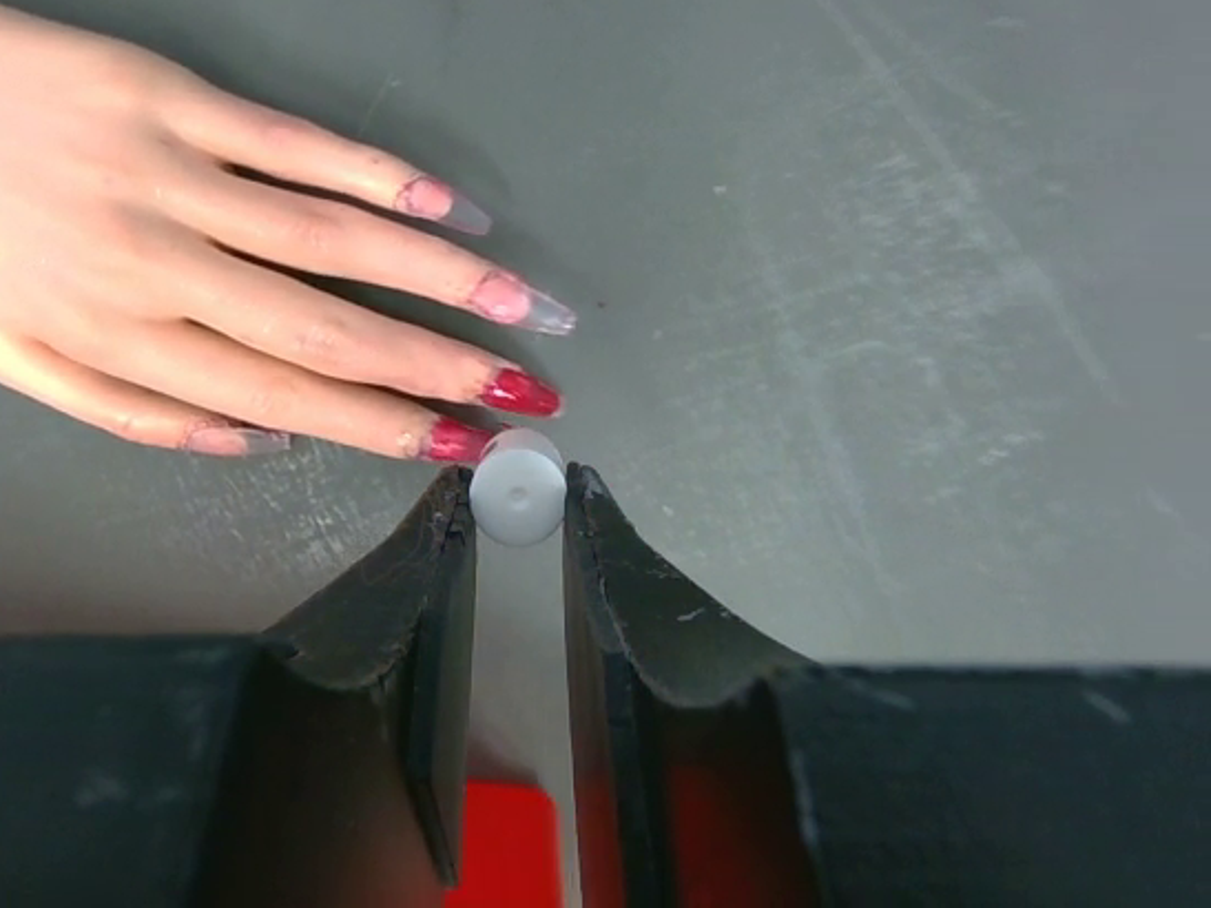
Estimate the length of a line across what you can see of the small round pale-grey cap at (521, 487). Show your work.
Actual span ≈ 1.4 cm
Edge pixels: (470, 487), (565, 487)
Span in the image = 565 - 470 = 95 px
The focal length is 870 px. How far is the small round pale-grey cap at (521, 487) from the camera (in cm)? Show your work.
Distance from the camera = focal length × actual span / span in the image = 870 × 1.4 / 95 = 12.8 cm
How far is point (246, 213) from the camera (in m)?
0.183
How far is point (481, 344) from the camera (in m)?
0.215
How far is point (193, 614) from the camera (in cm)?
23.6
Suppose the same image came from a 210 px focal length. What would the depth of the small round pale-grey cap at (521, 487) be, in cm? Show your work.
Distance from the camera = focal length × actual span / span in the image = 210 × 1.4 / 95 = 3.1 cm
